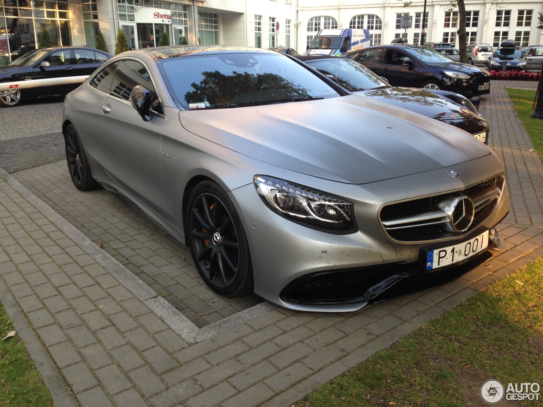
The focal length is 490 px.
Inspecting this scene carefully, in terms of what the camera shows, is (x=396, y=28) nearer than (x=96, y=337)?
No

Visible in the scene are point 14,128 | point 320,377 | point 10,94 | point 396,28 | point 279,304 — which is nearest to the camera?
point 320,377

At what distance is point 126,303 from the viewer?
131 inches

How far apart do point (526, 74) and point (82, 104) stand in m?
22.3

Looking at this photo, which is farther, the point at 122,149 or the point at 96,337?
the point at 122,149

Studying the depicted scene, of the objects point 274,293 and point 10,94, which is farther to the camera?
point 10,94

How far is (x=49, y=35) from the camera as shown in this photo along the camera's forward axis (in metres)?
24.0

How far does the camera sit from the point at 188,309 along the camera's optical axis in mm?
3377

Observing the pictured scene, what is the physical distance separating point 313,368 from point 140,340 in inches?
40.9

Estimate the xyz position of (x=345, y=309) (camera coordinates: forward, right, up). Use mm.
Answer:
(2928, 444, -634)

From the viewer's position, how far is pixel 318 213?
2.81m

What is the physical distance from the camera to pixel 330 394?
7.93 feet

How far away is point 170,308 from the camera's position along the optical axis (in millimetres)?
3238

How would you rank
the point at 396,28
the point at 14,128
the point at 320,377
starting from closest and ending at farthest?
the point at 320,377, the point at 14,128, the point at 396,28

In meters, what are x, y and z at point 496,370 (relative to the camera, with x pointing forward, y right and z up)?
(2.57, 1.18, -0.88)

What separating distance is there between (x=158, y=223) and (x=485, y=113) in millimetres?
10288

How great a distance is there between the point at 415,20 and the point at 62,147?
6775cm

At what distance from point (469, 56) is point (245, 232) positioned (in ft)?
124

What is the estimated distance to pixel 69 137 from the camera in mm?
5879

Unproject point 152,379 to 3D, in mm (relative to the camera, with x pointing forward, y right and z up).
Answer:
(2551, -619, -914)

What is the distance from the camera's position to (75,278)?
3.69 meters

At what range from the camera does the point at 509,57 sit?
32531 millimetres

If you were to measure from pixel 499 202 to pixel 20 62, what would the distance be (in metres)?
15.2
